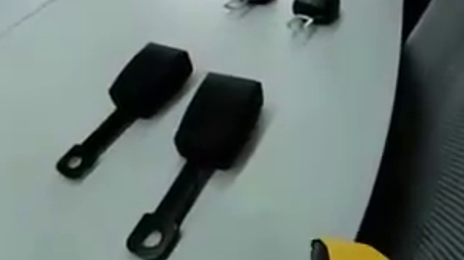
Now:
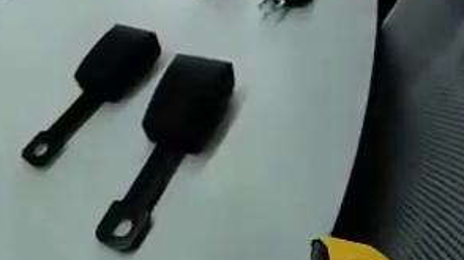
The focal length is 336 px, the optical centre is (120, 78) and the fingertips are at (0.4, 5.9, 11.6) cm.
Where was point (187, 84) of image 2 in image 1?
[217, 102]
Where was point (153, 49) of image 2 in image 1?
[185, 67]
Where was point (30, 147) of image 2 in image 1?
[64, 159]
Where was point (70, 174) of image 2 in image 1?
[102, 186]
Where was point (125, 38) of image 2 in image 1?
[158, 56]
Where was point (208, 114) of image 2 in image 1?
[237, 131]
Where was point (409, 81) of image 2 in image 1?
[431, 95]
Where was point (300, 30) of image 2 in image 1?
[327, 48]
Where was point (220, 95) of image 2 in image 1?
[249, 113]
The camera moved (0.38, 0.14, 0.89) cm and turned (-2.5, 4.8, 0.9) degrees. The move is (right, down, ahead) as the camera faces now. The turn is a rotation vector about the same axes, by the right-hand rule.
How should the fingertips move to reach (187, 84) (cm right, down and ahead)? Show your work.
In image 1: (217, 102)
Lens distortion: small
Corrected for the turn = (217, 102) rotated by (2.5, -4.8, -0.9) degrees = (187, 86)
Disparity in y = 86 − 84 = 2 px, too small to triangulate
Estimated depth ≈ 23.9 cm
Right of the camera = (x − centre x) × depth / focal length = (187 − 120) × 23.9 / 336 = 4.8 cm
Down from the camera = (y − centre y) × depth / focal length = (84 − 78) × 23.9 / 336 = 0.4 cm
Offset = (right, down, depth) − fingertips = (4.8, 0.4, 23.9) − (0.4, 5.9, 11.6) = (4.4, -5.5, 12.3) cm
Between the fingers? no
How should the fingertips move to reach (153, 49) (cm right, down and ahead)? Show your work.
In image 1: (185, 67)
Lens distortion: small
Corrected for the turn = (185, 67) rotated by (2.5, -4.8, -0.9) degrees = (156, 52)
Disparity in x = 156 − 153 = 3 px, too small to triangulate
Estimated depth ≈ 30.4 cm
Right of the camera = (x − centre x) × depth / focal length = (153 − 120) × 30.4 / 336 = 3.0 cm
Down from the camera = (y − centre y) × depth / focal length = (49 − 78) × 30.4 / 336 = -2.6 cm
Offset = (right, down, depth) − fingertips = (3.0, -2.6, 30.4) − (0.4, 5.9, 11.6) = (2.6, -8.5, 18.8) cm
Between the fingers? no
